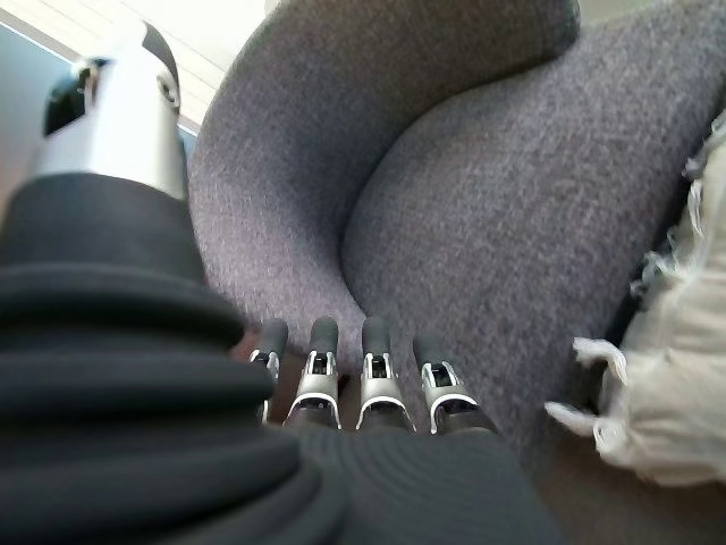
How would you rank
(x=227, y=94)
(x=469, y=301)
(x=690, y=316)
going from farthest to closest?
(x=227, y=94), (x=469, y=301), (x=690, y=316)

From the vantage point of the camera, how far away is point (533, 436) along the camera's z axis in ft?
1.26

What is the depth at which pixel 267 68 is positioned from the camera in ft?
2.50

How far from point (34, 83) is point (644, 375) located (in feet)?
3.76

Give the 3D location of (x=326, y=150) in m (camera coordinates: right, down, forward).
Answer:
(-0.027, -0.234, 0.812)

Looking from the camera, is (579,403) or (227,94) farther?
(227,94)

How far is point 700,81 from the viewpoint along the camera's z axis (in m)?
0.36

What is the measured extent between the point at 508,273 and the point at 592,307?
0.08 meters

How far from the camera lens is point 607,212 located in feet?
1.20

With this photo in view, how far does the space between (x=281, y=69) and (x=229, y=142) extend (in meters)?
0.19

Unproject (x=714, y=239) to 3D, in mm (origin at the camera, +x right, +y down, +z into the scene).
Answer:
(333, -12, 319)

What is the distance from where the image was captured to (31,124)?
2.609 ft

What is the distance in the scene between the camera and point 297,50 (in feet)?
2.46

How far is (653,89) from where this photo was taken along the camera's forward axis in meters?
0.39

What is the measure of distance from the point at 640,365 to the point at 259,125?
0.73m

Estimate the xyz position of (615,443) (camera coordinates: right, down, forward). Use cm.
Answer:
(24.8, 17.1, 32.4)

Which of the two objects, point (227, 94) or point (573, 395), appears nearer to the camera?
point (573, 395)

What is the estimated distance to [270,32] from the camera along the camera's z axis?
2.483 feet

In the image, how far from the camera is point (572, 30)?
0.52 m

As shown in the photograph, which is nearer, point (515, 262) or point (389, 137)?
point (515, 262)

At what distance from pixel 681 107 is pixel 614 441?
1.095 feet

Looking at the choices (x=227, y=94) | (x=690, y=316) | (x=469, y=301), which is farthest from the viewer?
(x=227, y=94)

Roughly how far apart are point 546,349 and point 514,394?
0.06 meters
